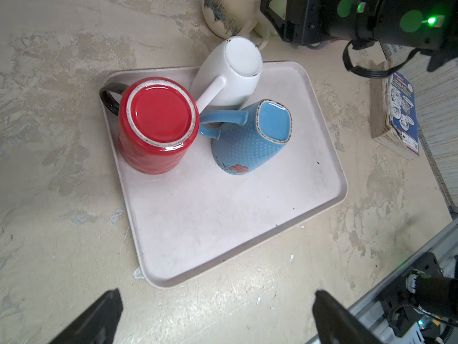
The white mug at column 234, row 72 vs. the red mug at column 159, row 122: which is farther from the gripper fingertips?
The white mug.
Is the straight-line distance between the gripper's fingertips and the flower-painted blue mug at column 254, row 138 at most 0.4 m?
Yes.
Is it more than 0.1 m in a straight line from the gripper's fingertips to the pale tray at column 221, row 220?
Yes.
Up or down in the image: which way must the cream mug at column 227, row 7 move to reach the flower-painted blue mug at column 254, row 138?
Down.
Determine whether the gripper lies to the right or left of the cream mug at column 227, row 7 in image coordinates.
Left.
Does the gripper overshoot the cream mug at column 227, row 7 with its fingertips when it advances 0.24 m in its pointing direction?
No.
